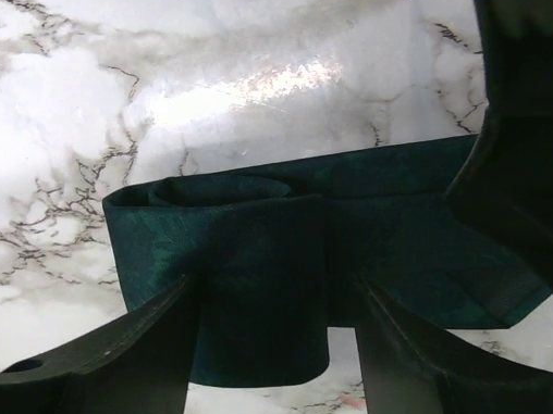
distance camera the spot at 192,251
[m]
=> Its depth is about 0.139 metres.
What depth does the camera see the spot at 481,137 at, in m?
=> Somewhere near 0.089 metres.
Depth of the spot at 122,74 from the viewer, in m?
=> About 0.181 metres.
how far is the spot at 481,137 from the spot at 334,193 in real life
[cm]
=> Best guess: 8.2 centimetres.
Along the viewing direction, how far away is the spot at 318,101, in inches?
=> Around 6.6 inches.
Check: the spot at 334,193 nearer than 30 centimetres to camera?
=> yes
